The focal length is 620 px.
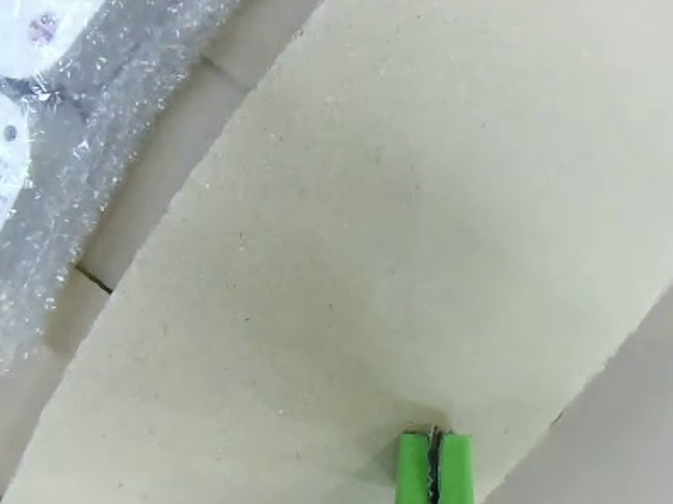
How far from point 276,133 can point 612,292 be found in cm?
8.6

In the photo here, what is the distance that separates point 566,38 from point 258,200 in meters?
0.074

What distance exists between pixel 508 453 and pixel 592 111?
8.5 centimetres

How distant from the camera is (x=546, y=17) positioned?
12.1cm

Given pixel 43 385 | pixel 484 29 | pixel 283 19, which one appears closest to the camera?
pixel 484 29

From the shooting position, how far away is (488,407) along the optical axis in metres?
0.141

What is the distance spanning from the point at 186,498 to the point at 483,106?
0.113 meters

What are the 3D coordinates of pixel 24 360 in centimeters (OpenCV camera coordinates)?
(-13.2, 4.3, 23.5)

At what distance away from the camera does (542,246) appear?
13.3 cm

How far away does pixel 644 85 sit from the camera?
0.416 ft

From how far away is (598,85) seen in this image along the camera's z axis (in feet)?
0.412

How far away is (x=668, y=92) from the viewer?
0.419ft

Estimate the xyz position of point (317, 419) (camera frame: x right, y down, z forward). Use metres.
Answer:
(-0.005, 0.038, 0.138)

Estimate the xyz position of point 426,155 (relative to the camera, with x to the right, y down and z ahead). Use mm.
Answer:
(18, -20, 126)

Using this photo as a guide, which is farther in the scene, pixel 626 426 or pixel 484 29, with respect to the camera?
pixel 626 426

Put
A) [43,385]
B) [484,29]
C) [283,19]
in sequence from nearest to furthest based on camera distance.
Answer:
[484,29], [283,19], [43,385]

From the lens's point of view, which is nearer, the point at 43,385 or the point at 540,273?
the point at 540,273

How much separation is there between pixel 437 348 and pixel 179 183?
12.9 cm

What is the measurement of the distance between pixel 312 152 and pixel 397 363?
50mm

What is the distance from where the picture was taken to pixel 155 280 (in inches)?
5.01

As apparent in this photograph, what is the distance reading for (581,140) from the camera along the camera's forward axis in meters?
0.128

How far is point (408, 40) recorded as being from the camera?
120mm
